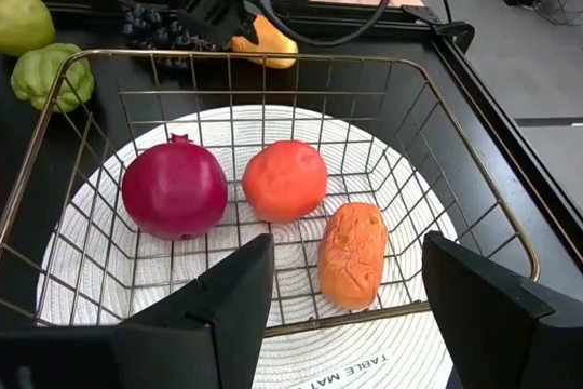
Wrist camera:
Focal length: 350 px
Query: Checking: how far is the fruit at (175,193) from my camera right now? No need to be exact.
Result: 26cm
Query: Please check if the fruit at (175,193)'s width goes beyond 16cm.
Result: no
